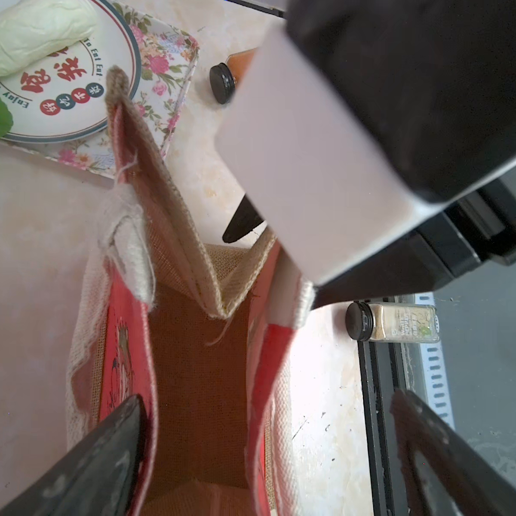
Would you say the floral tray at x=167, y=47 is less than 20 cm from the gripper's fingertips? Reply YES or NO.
NO

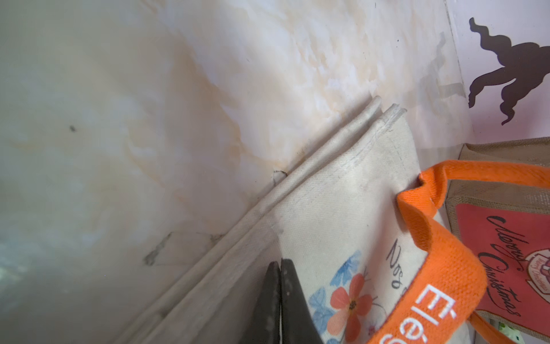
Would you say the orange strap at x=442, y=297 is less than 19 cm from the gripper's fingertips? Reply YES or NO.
YES

